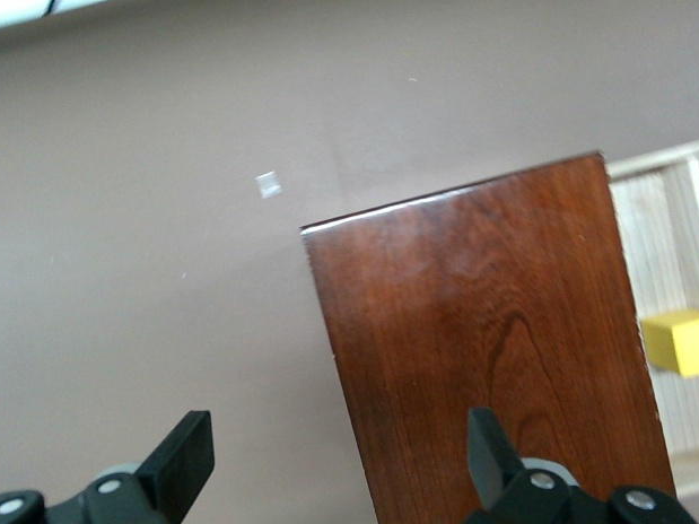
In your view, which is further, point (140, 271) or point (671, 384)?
point (140, 271)

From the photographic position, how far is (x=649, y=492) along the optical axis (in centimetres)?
9.5

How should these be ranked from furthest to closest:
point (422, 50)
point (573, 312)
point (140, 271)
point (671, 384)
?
point (140, 271)
point (422, 50)
point (671, 384)
point (573, 312)

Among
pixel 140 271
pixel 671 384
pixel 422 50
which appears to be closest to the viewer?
pixel 671 384

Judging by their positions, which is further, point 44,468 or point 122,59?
point 44,468

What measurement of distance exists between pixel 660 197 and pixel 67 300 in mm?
738

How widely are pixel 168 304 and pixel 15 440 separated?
0.303 m

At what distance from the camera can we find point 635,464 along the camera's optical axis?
14.51 inches

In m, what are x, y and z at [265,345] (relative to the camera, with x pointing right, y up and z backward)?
(-0.113, -0.113, -0.593)

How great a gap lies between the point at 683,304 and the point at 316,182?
17.27 inches

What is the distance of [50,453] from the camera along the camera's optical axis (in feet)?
2.029

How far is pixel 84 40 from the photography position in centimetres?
58.1

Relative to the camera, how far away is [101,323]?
60.3cm

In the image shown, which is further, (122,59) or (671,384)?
(122,59)

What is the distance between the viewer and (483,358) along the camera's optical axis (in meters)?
0.368

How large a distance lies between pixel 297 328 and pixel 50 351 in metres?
0.351

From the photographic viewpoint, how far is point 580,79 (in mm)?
551

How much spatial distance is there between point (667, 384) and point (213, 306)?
0.544m

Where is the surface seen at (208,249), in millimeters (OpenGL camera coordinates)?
(-189, 17, -589)

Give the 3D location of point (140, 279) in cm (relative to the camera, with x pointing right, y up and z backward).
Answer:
(-28.5, -2.4, -59.7)

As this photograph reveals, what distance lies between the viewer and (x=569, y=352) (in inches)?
14.36

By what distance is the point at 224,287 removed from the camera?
59.1 centimetres

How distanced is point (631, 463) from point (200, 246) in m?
0.532
